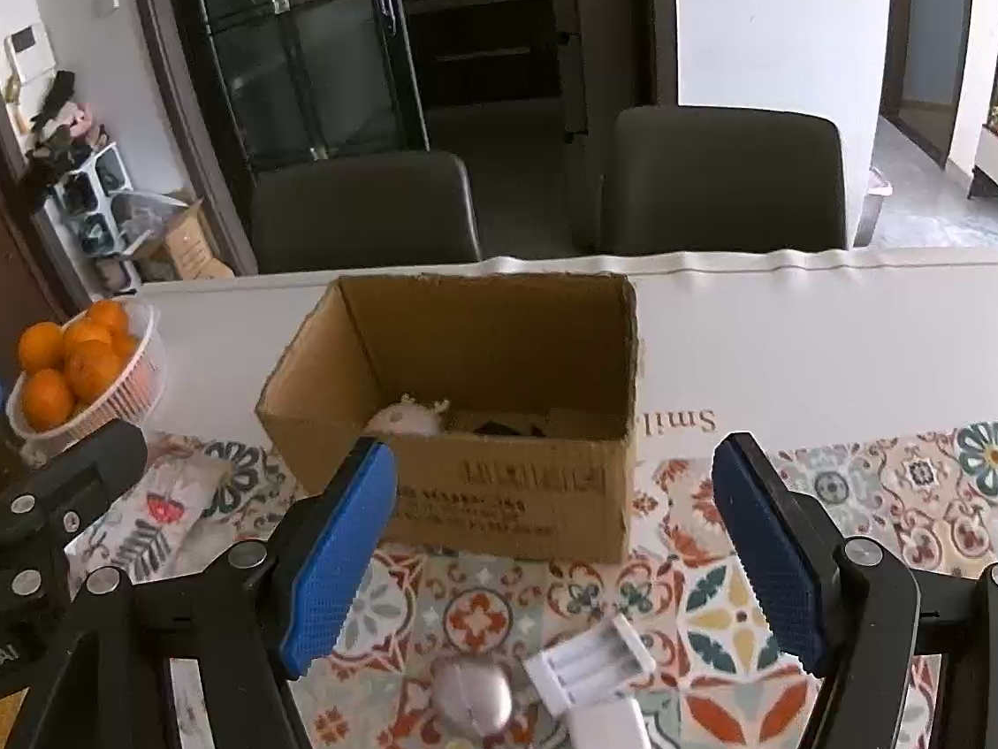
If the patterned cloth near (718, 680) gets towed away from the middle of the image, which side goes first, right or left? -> right
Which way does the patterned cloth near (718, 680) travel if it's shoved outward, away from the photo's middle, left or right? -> right
